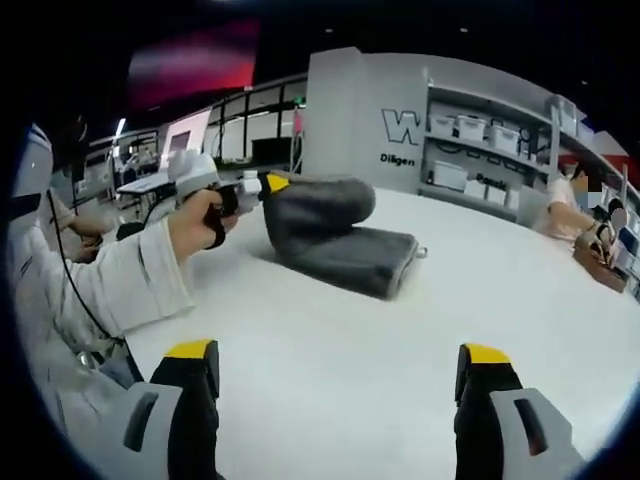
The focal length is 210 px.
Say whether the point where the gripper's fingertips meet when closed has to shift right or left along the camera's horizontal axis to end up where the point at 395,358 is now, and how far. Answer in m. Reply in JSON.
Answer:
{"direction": "right", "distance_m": 0.054}

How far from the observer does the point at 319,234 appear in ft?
1.205

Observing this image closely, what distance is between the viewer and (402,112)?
2270mm

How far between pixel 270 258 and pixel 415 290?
248 mm

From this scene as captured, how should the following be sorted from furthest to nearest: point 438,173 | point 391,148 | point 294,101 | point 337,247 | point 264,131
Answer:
point 264,131 > point 294,101 > point 391,148 > point 438,173 > point 337,247

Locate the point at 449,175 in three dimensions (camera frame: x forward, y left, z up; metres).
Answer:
(2.015, -1.311, 0.807)

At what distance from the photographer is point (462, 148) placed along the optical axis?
2.112 m

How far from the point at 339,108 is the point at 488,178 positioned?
223.0 cm

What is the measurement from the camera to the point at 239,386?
0.487 feet

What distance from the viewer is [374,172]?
2754mm

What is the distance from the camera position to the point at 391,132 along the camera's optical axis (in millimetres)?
2446

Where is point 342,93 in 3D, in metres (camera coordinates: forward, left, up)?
(2.393, -0.142, 2.158)

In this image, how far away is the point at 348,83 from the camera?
2303mm

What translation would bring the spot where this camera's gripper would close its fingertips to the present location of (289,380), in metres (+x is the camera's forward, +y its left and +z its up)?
(0.036, 0.050, -0.066)

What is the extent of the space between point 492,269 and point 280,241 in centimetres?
44.2

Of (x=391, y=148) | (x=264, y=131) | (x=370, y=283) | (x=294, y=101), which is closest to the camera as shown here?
(x=370, y=283)

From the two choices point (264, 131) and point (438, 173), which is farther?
point (264, 131)

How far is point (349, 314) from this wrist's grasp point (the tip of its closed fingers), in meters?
0.127

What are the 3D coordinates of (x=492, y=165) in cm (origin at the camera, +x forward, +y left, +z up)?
(200.4, -206.7, 106.0)

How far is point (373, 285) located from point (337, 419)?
0.181 meters

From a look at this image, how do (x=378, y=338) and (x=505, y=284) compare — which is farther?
(x=505, y=284)

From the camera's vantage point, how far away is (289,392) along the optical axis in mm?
152

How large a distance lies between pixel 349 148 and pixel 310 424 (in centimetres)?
300.2

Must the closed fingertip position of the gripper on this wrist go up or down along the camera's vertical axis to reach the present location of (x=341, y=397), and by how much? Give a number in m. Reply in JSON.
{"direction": "down", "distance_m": 0.075}

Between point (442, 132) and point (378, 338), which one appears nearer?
point (378, 338)

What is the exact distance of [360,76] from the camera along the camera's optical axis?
7.250 feet

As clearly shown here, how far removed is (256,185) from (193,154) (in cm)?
10.7
